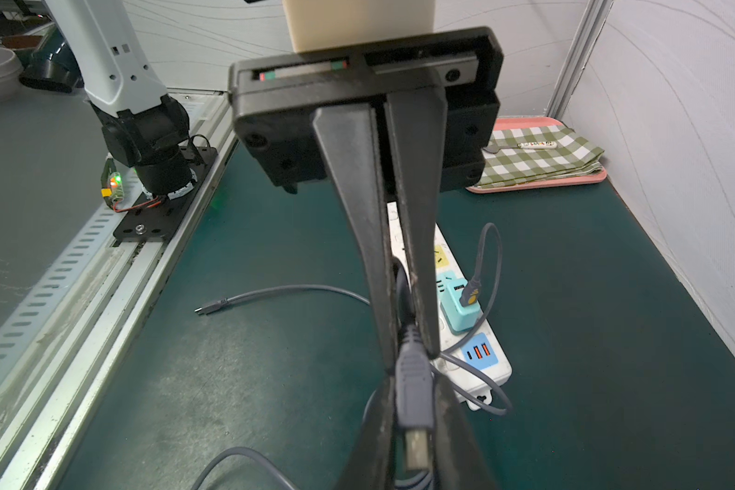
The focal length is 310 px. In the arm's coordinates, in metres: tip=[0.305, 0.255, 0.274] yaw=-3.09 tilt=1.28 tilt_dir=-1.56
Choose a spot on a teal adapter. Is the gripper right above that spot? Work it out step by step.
Teal adapter: at (459, 313)
Where the gripper would land: (411, 396)
Error right in the image ≈ 0.084 m
Error up in the image ≈ 0.151 m
Image right, in the arm's axes = (cos(yaw), sin(yaw)) = (cos(-3.09), sin(-3.09)) = (-0.999, -0.052)
Image up, in the arm's axes = (-sin(yaw), cos(yaw)) = (0.052, -0.999)
Move = error right × image right + error up × image up = 0.084 × (-0.999, -0.052) + 0.151 × (0.052, -0.999) = (-0.076, -0.155) m
Target = tip + move = (0.305, 0.255) + (-0.076, -0.155) = (0.229, 0.100) m
Distance to move = √((-0.076)² + (-0.155)²) = 0.173 m
Lined up (within 0.02 m)? 0.173 ≥ 0.02, so no
